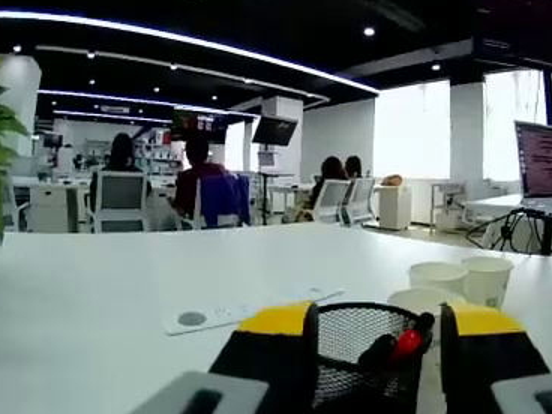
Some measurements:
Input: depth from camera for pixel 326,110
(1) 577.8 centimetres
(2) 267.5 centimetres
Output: (1) 577.8 centimetres
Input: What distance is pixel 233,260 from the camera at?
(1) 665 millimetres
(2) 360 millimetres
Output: (1) 665 millimetres
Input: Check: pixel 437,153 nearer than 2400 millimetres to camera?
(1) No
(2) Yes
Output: (1) No
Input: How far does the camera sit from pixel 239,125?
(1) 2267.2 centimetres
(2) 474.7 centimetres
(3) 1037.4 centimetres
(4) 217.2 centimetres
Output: (2) 474.7 centimetres
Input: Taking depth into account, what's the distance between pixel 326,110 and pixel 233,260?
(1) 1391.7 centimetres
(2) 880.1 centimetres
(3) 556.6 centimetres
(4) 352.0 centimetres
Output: (3) 556.6 centimetres
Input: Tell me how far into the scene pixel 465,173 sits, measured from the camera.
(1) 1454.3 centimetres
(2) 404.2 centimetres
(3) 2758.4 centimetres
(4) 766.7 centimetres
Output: (2) 404.2 centimetres
